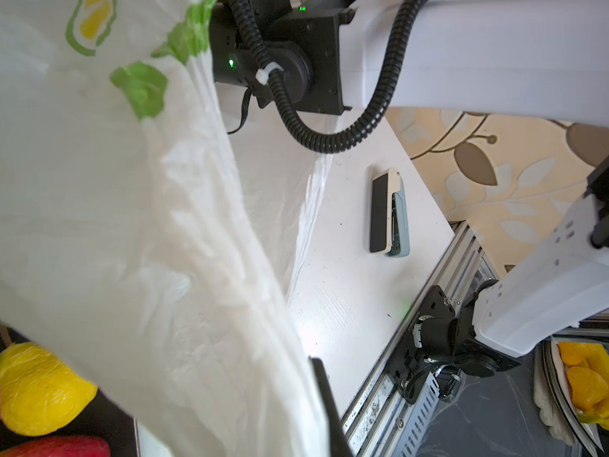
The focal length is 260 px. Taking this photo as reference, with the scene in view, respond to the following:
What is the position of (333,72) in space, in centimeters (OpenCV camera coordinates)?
(1.9, -9.2, 16.0)

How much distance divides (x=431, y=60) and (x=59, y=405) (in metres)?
0.32

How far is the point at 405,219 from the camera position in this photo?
0.45m

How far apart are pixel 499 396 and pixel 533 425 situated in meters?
0.12

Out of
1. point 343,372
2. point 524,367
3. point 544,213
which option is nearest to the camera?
point 343,372

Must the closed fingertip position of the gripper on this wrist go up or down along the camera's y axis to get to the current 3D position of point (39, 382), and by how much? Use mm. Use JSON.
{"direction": "down", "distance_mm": 49}

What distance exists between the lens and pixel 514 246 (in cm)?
57.3

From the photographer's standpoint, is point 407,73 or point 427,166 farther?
point 427,166

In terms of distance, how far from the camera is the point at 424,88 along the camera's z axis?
153 millimetres

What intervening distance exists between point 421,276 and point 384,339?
0.15 meters

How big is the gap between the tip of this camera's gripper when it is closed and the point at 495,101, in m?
0.16

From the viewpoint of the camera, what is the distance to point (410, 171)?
550mm

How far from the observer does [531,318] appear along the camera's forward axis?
0.798 feet

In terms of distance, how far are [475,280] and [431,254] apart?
5.93 inches

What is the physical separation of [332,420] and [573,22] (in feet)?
0.58

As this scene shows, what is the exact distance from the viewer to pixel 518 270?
25.1 cm

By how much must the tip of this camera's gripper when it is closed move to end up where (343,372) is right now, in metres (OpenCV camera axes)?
(0.055, 0.138, 0.264)

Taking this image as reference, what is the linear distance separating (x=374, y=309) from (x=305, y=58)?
0.35 metres

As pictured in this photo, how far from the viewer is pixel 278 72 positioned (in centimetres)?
15.7

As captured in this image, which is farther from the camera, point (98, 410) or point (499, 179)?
point (499, 179)

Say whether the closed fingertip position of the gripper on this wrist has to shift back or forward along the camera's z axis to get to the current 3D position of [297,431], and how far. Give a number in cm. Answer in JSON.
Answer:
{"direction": "back", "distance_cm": 3.3}

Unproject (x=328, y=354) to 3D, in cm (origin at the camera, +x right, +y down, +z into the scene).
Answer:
(3.4, 16.4, 35.4)

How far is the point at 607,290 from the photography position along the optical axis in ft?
0.61

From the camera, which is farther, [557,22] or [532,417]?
[532,417]

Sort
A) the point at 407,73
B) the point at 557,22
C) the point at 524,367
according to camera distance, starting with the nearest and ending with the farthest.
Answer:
the point at 557,22, the point at 407,73, the point at 524,367

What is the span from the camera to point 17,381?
0.585 ft

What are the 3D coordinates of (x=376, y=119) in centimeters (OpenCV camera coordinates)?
(4.2, -5.9, 14.6)
